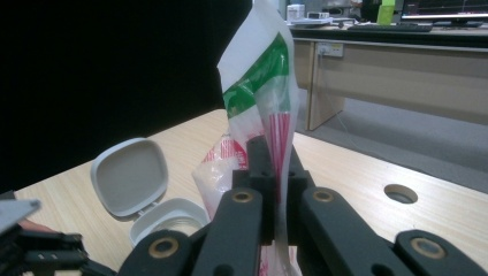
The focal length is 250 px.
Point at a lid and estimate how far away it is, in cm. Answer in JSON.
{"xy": [129, 169], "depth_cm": 25.6}
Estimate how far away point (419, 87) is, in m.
1.36
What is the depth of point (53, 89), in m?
0.73
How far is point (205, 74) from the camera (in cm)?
110.5
